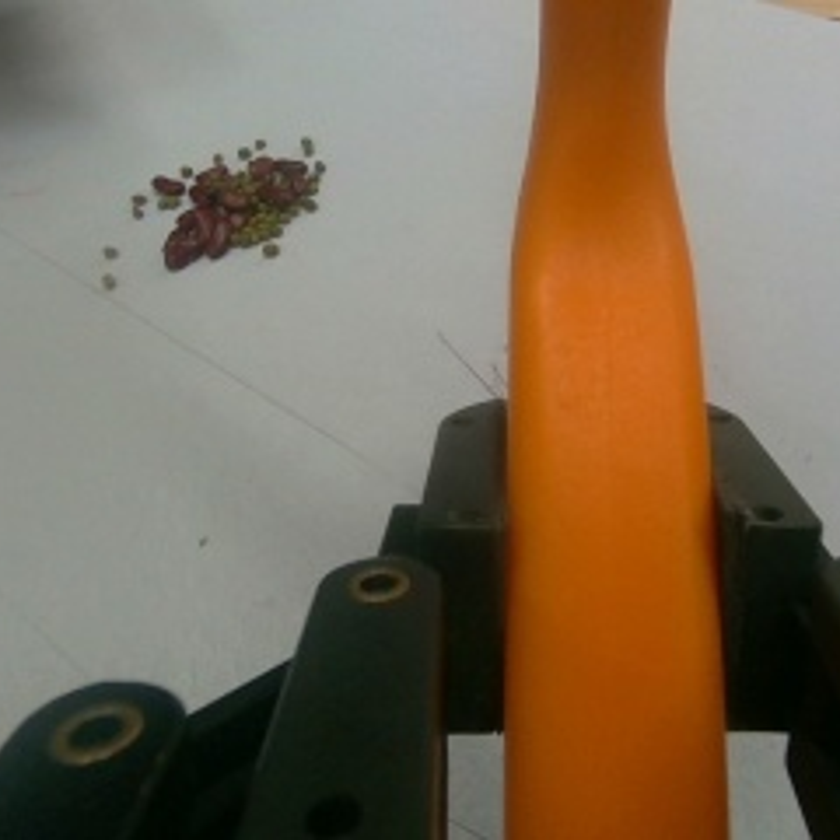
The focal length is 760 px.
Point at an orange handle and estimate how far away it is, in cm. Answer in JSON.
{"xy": [614, 712], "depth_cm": 7.3}
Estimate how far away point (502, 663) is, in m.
0.08
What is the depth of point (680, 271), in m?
0.10
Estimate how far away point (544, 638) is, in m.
0.08
